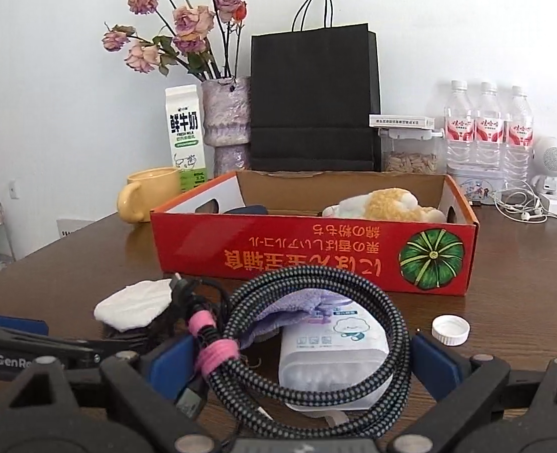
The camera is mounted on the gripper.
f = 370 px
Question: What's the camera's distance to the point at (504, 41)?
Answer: Approximately 23.1 inches.

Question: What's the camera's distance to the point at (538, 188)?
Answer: Approximately 24.2 inches.

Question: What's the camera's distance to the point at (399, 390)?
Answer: Approximately 4.5 inches.

